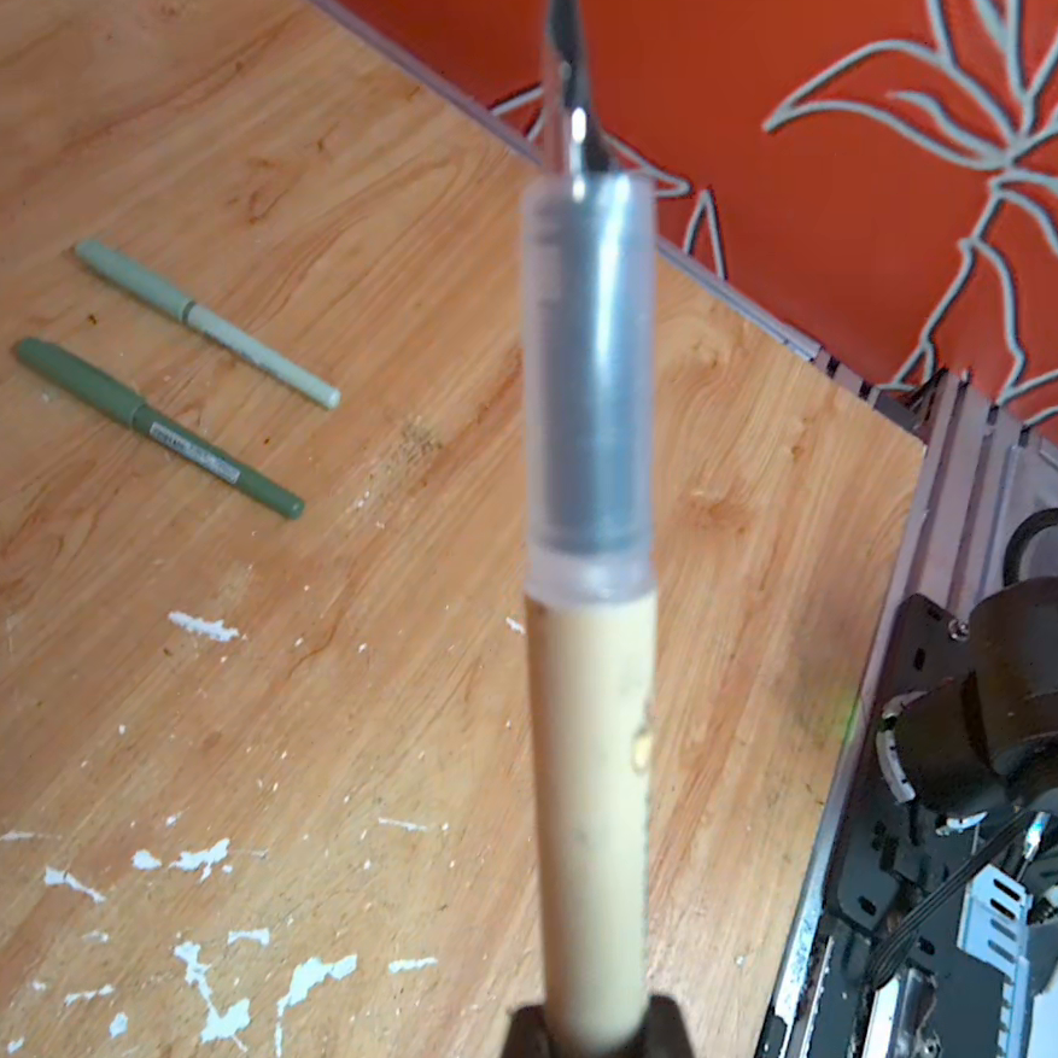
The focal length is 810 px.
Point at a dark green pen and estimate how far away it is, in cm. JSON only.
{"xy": [59, 364], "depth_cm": 37.0}
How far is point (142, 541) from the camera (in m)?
0.356
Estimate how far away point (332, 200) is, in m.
0.483
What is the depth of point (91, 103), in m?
0.451
